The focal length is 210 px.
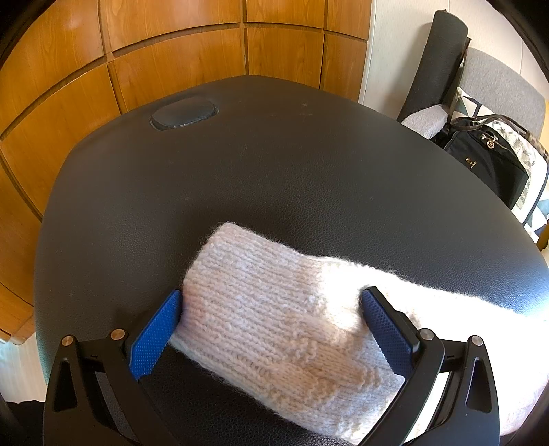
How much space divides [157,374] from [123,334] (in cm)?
3.2

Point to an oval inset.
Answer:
(185,115)

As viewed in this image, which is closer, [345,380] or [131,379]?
[131,379]

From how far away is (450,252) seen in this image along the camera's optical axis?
0.350 ft

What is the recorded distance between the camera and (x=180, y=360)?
0.259 feet

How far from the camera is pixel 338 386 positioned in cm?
7.0

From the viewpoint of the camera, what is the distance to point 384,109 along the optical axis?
2.939 feet

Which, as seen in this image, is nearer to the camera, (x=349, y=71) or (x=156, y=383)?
(x=156, y=383)

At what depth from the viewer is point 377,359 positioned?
0.077 m

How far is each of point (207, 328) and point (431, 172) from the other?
23.7 cm

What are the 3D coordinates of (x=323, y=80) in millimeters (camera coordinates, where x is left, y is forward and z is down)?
(-231, 742, -651)

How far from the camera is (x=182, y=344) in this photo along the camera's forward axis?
0.274ft

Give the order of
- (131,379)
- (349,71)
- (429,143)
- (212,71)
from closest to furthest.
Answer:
(131,379)
(429,143)
(212,71)
(349,71)

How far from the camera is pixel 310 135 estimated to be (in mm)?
187

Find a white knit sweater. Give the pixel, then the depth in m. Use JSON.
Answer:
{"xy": [275, 329], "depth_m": 0.086}

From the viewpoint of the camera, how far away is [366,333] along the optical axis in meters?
0.086

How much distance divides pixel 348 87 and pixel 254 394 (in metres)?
1.206

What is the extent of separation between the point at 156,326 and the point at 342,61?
1110 millimetres

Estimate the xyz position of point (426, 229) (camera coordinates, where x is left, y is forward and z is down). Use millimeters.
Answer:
(-110, 121, 0)
